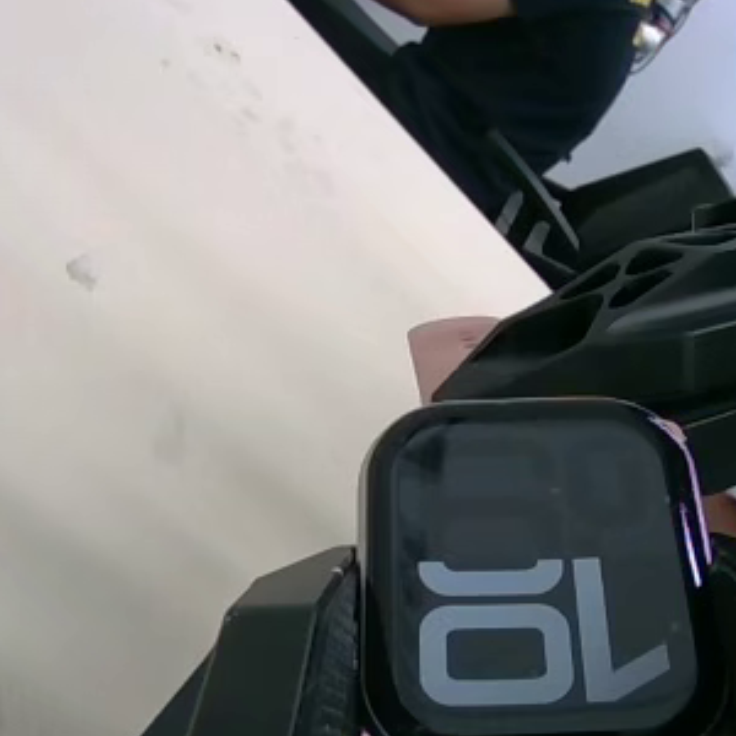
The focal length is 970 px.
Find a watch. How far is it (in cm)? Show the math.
Pixel: (538, 617)
Endpoints: (363, 599), (704, 587)
Size in pixels = √((704 − 363)² + (599 − 587)²) = 341 px
Real size ≈ 3.2 cm
Distance from the camera = focal length × real size ÷ size in pixels = 970 × 3.2 ÷ 341 = 9.1 cm
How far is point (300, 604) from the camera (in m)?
0.09
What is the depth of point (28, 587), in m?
0.19
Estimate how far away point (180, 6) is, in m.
0.44
